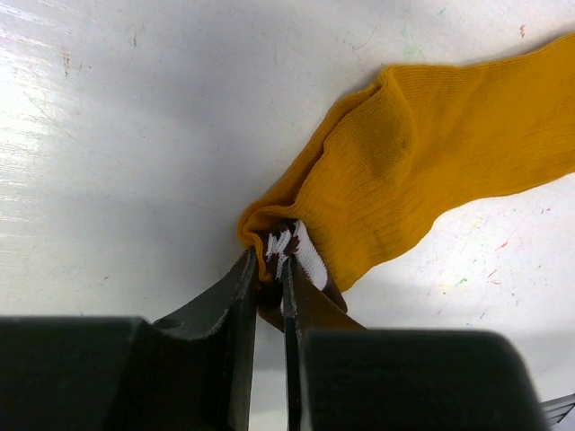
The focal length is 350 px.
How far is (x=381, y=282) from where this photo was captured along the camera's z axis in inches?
8.56

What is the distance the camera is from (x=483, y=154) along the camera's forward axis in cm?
19.1

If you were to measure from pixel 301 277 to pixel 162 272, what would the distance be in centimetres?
7.0

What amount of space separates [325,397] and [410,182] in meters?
0.156

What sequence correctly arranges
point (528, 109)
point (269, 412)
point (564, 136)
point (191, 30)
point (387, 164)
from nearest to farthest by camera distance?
point (191, 30)
point (387, 164)
point (528, 109)
point (564, 136)
point (269, 412)

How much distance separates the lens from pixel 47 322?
0.034 m

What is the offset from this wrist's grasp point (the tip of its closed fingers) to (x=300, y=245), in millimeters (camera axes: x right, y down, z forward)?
(12, -6, 3)

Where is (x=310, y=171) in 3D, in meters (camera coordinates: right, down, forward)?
(0.010, -0.020, 0.150)

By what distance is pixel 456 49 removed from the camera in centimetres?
15.2

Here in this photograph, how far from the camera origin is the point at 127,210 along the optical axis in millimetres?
132

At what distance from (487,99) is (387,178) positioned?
0.063 m

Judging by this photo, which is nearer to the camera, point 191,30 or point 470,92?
point 191,30

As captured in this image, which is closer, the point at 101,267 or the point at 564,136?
the point at 101,267

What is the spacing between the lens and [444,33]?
0.146 metres

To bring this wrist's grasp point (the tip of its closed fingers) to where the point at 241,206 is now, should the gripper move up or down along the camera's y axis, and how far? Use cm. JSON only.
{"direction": "up", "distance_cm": 2.3}

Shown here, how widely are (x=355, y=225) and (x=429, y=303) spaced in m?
0.119

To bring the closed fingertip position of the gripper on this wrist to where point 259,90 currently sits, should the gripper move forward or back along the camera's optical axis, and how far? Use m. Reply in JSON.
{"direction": "back", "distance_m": 0.021}

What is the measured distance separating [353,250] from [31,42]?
15.2cm

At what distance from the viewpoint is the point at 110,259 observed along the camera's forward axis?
0.455 ft

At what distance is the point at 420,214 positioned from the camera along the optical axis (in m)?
0.189

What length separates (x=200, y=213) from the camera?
144mm

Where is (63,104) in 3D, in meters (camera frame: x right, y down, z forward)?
(-0.069, -0.035, 0.107)

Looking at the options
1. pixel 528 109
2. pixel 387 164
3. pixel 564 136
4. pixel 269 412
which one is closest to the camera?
pixel 387 164

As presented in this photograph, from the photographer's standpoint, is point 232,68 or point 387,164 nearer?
point 232,68

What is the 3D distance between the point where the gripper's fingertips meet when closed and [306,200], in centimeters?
3.0

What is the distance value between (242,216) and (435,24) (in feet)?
0.370

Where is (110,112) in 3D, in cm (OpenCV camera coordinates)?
(-5.7, -3.4, 11.3)
